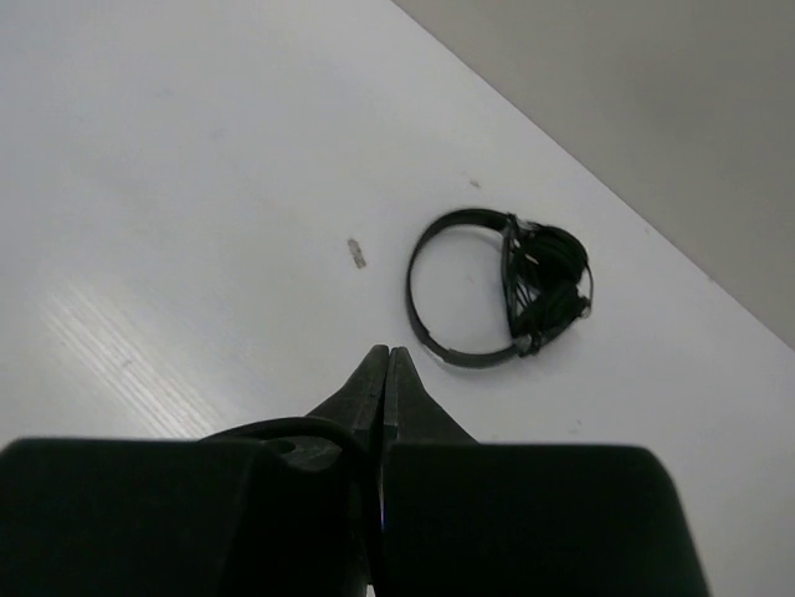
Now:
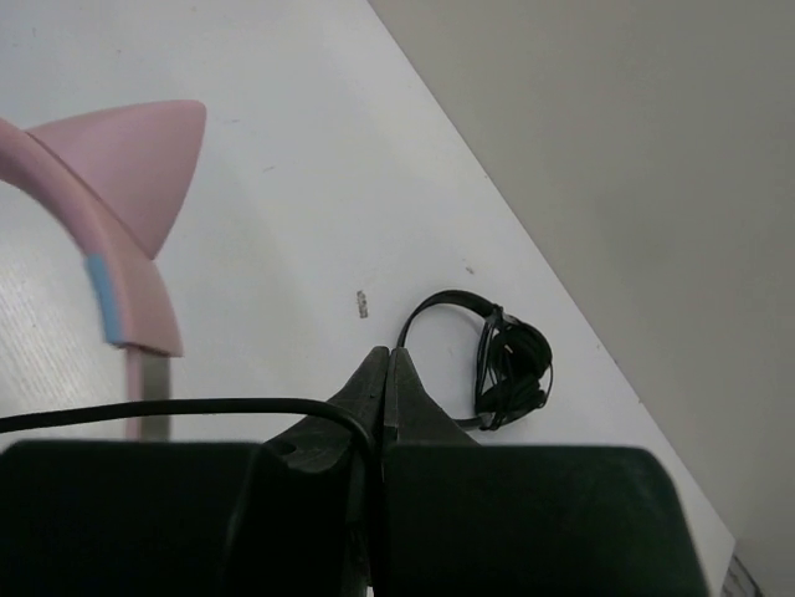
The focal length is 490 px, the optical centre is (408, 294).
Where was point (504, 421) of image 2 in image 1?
[544, 341]
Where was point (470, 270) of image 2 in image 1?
[474, 183]
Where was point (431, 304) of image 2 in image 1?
[436, 232]
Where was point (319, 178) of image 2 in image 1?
[277, 128]
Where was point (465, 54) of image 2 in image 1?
out of view
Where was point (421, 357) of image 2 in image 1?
[437, 294]
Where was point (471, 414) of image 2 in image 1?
[508, 341]
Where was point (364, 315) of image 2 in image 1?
[361, 264]
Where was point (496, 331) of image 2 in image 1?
[516, 243]
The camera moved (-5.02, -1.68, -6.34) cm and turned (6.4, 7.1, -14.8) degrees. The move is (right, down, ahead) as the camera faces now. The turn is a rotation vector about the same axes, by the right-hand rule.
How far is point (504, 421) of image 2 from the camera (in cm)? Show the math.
Same point in image 1: (544, 341)
Lens distortion: small
Without the rotation = (544, 341) rotated by (-6.4, -7.1, 14.8) degrees = (460, 420)
Parallax in x = 460 − 504 = -44 px
Pixels from centre = 460 − 408 = 52 px
Depth = (focal length × move right − pixels from centre × move ahead) / parallax = (490 × (-5.02) − 52 × (-6.34)) / (-44) = (-2459.8 − (-329.68)) / (-44) = -2130.12 / (-44) = 48.4 cm
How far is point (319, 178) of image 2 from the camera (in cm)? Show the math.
Same point in image 1: (277, 128)
Lens distortion: small
Without the rotation = (277, 128) rotated by (-6.4, -7.1, 14.8) degrees = (257, 146)
Parallax in x = 257 − 319 = -62 px
Pixels from centre = 257 − 408 = -151 px
Depth = (focal length × move right − pixels from centre × move ahead) / parallax = (490 × (-5.02) − (-151) × (-6.34)) / (-62) = (-2459.8 − 957.34) / (-62) = -3417.14 / (-62) = 55.1 cm
